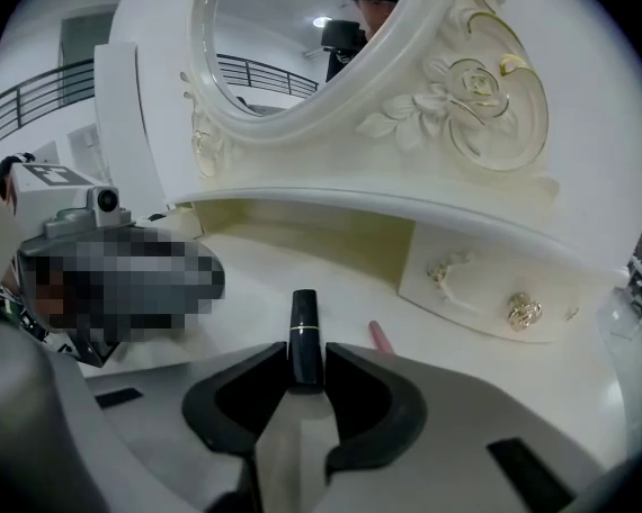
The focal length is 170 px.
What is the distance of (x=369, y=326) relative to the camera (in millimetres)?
118

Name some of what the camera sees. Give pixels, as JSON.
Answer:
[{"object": "thin gold band", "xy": [305, 327]}]

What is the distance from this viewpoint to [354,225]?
0.829 ft

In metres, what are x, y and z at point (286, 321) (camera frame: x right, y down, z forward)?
(-0.028, 0.054, 0.134)

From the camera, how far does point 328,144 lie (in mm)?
211

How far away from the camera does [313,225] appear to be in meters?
0.290

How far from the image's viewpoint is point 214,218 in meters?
0.330

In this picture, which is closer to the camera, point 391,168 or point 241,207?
point 391,168

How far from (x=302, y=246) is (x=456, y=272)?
181 mm

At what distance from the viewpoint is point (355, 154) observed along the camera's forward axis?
0.203 m

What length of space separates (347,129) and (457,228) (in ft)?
0.610

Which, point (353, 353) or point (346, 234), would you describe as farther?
point (346, 234)

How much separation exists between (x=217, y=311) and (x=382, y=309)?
15.2cm

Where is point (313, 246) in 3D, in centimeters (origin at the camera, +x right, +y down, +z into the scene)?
(-1.0, -1.3, 23.2)

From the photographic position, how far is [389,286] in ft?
0.519

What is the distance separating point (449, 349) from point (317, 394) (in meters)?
0.098

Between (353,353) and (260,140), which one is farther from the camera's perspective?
(260,140)

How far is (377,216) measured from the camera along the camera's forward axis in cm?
22.6
